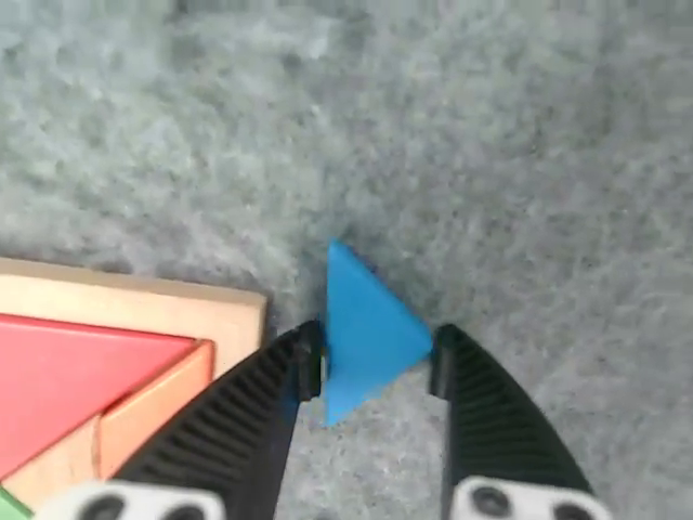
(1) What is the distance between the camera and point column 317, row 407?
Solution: ~13.1 cm
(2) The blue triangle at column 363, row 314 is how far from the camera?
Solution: ~11.5 cm
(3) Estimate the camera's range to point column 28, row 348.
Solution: ~11.4 cm
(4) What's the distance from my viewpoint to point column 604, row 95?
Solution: ~10.2 cm
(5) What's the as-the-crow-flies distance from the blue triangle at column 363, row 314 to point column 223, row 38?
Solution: ~6.6 cm
